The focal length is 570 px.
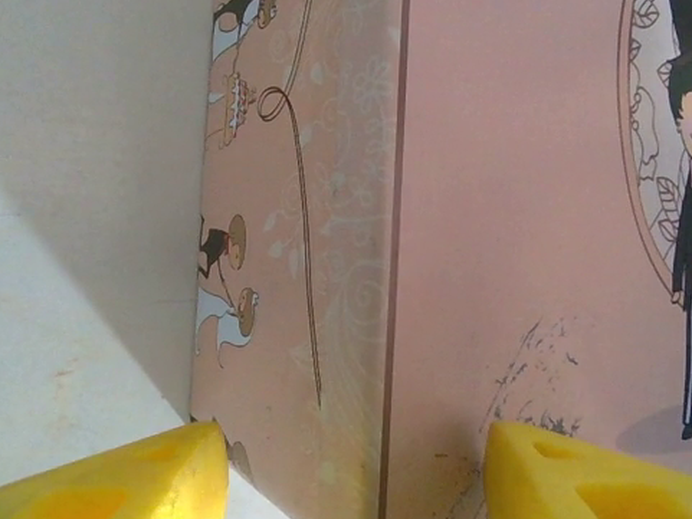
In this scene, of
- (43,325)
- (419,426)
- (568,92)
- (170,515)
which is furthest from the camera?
(43,325)

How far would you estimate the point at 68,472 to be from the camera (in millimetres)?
74

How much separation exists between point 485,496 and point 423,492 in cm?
1.3

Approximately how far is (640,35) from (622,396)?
81mm

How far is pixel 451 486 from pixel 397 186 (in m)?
0.051

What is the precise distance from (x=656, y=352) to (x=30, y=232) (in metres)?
0.150

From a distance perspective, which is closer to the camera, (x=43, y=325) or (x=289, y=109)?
(x=289, y=109)

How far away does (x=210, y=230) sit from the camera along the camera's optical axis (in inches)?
5.74

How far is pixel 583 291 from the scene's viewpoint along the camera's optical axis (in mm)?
115

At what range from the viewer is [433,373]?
9.2 cm

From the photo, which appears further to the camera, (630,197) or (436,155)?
(630,197)

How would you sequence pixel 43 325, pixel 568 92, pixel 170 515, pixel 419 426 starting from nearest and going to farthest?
pixel 170 515, pixel 419 426, pixel 568 92, pixel 43 325

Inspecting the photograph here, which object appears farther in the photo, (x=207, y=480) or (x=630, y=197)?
(x=630, y=197)

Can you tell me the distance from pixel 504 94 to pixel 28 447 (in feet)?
0.434

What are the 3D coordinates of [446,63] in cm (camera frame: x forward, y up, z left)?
(9.2, 3.2, -1.7)

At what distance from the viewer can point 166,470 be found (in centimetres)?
7.4

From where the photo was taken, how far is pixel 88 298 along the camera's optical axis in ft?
0.463

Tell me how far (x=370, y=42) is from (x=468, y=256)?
0.039 meters

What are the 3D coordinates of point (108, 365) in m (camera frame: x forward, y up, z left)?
(0.144, -0.027, 0.060)

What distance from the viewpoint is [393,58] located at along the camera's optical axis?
0.284ft

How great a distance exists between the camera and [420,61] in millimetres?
89

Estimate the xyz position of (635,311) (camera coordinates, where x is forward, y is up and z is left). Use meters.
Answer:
(0.127, -0.012, -0.065)

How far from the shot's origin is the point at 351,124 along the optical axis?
92 mm
